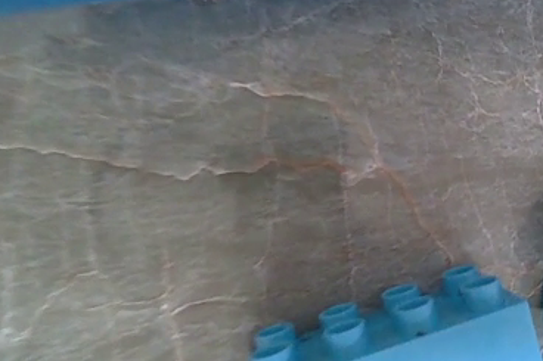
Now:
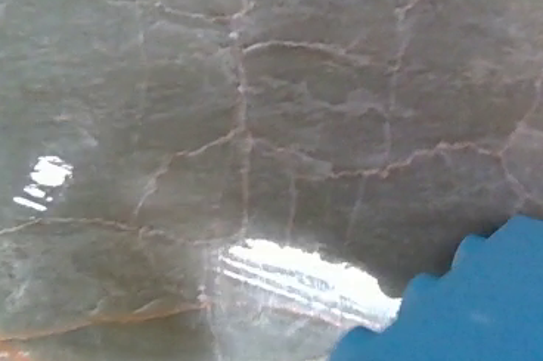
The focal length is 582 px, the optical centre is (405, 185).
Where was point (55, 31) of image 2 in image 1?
[60, 335]
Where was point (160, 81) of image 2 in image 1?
[126, 346]
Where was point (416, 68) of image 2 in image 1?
[276, 294]
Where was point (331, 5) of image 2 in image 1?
[216, 274]
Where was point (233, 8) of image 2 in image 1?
[161, 292]
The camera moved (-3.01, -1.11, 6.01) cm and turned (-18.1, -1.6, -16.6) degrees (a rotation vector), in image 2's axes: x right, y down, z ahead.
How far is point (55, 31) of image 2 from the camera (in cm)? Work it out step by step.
Match in image 1: (60, 335)
Lens distortion: small
Corrected for the turn = (60, 335) rotated by (18.1, 1.6, 16.6) degrees = (81, 50)
Parallax in x = 81 − 55 = 26 px
Pixels from centre = 81 − 405 = -324 px
Depth = (focal length × move right − pixels from centre × move ahead) ÷ parallax = (582 × (-3.01) − (-324) × 6.01) ÷ 26 = (-1751.82 − (-1947.24)) ÷ 26 = 195.42 ÷ 26 = 7.5 cm
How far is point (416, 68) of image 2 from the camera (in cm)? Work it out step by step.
Match in image 1: (276, 294)
Lens distortion: small
Corrected for the turn = (276, 294) rotated by (18.1, 1.6, 16.6) degrees = (294, 72)
Parallax in x = 294 − 416 = -122 px
Pixels from centre = 294 − 405 = -111 px
Depth = (focal length × move right − pixels from centre × move ahead) ÷ parallax = (582 × (-3.01) − (-111) × 6.01) ÷ (-122) = (-1751.82 − (-667.11)) ÷ (-122) = -1084.71 ÷ (-122) = 8.9 cm
